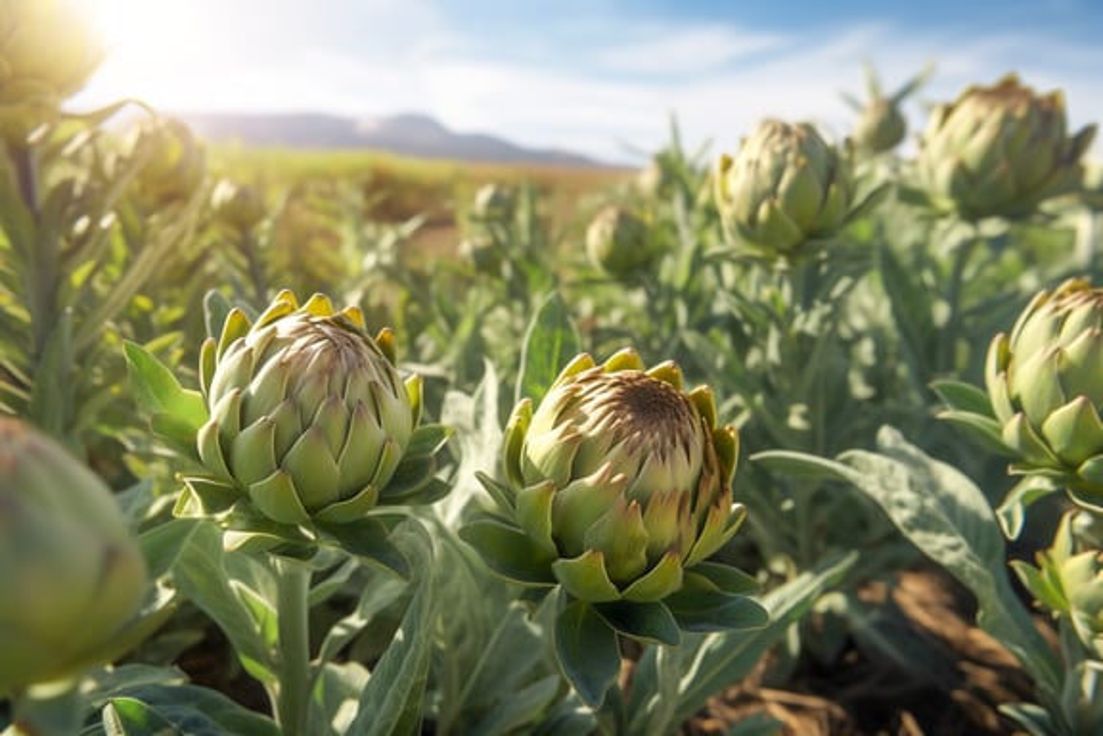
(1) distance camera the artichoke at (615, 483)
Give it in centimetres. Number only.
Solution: 51.7
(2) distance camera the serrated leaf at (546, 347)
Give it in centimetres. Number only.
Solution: 64.0
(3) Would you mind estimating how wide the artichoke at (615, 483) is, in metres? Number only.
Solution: 0.089
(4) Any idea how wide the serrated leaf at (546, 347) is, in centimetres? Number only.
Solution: 2.4
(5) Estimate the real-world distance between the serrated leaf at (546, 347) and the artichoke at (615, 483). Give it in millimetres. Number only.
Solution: 137
